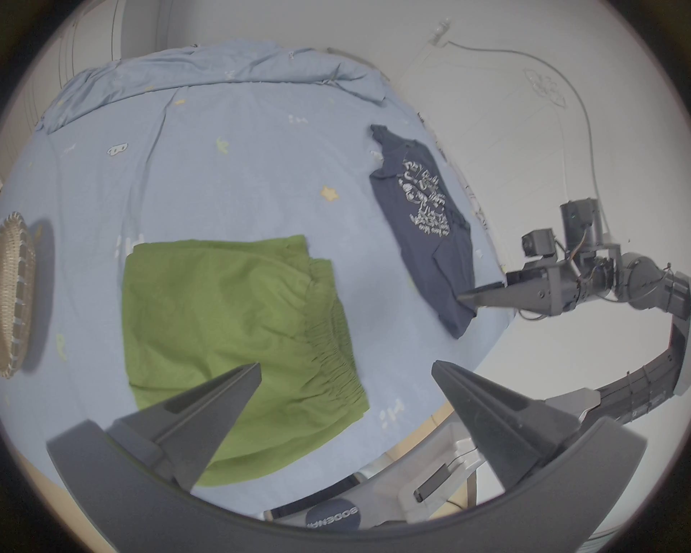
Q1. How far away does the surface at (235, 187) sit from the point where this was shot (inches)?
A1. about 10.1 inches

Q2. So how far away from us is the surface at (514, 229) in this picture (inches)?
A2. about 21.2 inches

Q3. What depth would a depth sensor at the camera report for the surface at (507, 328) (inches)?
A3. about 19.7 inches

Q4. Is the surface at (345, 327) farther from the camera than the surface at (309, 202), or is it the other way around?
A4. the surface at (309, 202)

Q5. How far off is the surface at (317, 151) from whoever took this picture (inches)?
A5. about 14.0 inches

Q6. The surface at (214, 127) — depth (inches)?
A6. about 10.4 inches

